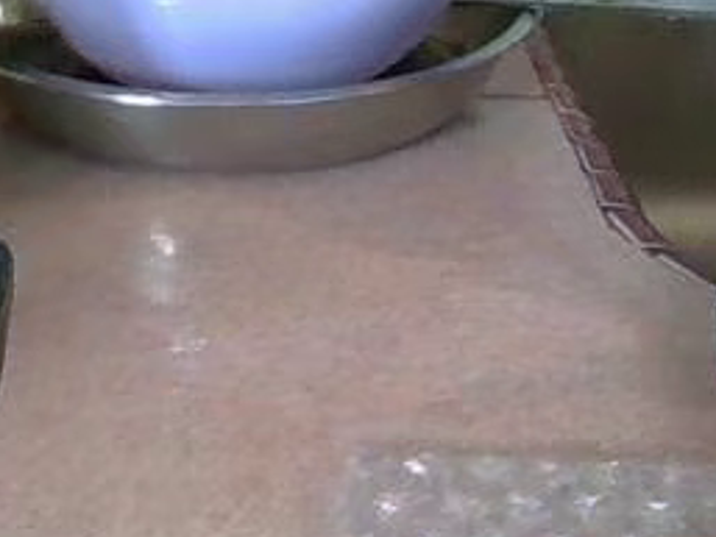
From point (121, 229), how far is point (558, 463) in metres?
0.13

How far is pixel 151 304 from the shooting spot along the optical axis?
252mm

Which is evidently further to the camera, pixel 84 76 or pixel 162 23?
pixel 84 76

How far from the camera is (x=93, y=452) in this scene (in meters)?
0.21

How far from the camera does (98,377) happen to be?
0.23m

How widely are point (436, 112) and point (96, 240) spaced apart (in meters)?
0.10

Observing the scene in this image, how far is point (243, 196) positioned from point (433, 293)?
0.213 feet

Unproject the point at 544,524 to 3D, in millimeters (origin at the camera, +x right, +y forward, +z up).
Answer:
(31, 197, -44)

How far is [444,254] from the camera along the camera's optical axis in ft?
0.90

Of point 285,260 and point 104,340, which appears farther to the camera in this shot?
point 285,260

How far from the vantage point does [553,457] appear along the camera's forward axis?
0.693 feet

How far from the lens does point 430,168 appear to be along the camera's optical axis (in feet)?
1.02

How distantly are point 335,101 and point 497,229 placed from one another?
52 mm

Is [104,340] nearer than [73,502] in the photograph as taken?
No

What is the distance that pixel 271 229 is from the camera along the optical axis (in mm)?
282

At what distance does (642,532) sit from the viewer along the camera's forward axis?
0.642ft

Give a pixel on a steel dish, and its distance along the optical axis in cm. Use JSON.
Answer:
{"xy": [229, 104], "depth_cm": 27.8}

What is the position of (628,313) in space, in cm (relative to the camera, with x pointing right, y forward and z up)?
(5.9, 25.4, -1.0)
